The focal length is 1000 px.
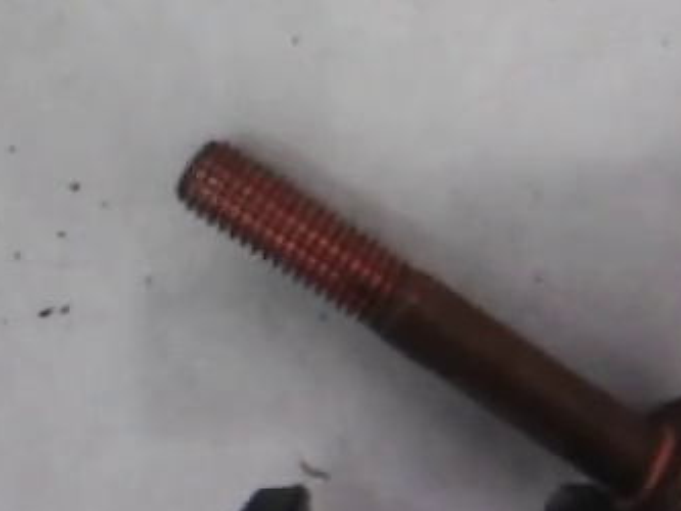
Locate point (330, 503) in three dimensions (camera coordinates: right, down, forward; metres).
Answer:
(-0.001, 0.035, 0.143)

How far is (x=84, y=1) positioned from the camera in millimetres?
119

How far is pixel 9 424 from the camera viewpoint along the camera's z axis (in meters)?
0.142

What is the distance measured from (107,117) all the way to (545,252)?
0.057 m

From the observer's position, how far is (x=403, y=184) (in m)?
0.125

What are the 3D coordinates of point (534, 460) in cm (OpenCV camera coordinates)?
(2.7, 2.9, 13.8)

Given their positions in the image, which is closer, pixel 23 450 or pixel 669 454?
pixel 669 454

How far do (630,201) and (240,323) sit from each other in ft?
0.174

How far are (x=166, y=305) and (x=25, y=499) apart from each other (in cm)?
3.7

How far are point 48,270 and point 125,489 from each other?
34 mm

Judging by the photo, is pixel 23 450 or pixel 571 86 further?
pixel 23 450

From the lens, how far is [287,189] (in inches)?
4.61

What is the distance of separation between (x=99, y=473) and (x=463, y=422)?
0.168 ft

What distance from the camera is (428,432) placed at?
0.138 meters

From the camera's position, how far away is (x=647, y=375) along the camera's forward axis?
0.132m

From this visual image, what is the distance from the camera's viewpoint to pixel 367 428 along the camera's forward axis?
0.138m

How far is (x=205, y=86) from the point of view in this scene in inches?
4.80

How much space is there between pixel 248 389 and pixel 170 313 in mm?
15

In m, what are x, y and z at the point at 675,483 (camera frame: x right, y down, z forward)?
(0.039, 0.026, 0.114)

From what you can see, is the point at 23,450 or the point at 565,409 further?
the point at 23,450

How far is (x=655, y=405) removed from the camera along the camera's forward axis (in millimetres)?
133
